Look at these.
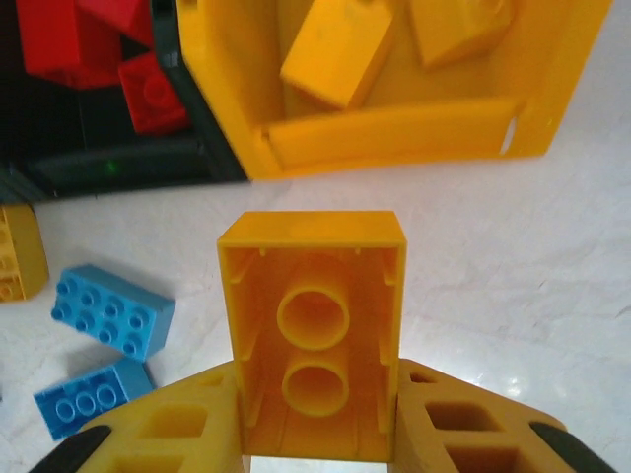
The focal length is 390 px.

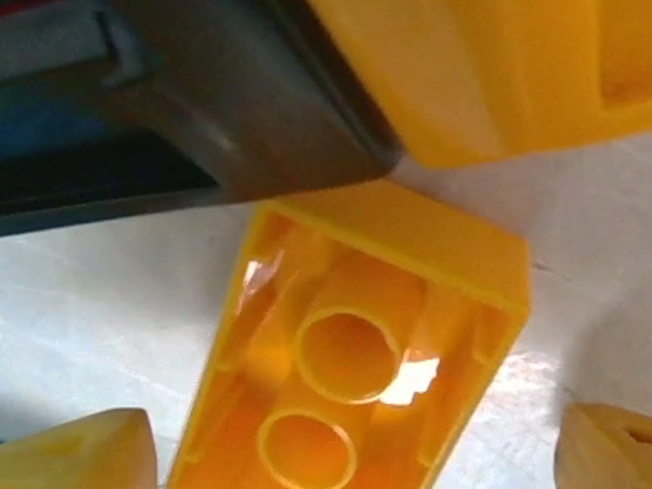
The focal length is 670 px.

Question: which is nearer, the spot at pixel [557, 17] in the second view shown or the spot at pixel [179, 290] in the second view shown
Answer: spot at pixel [557, 17] in the second view shown

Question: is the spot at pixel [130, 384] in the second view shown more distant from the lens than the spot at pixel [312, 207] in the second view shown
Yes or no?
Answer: yes

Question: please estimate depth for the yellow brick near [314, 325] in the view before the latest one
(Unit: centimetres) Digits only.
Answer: 8.0

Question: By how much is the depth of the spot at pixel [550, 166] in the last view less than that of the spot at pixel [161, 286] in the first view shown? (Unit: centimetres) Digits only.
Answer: 14.0

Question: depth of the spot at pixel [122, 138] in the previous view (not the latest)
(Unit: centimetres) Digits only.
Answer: 21.6

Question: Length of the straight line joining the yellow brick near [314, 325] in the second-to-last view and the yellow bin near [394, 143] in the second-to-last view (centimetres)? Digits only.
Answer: 9.5

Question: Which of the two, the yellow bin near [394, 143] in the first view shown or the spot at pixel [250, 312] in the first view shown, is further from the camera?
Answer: yellow bin near [394, 143] in the first view shown

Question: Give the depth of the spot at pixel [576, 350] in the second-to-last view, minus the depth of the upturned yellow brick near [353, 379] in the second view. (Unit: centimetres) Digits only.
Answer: 9.8

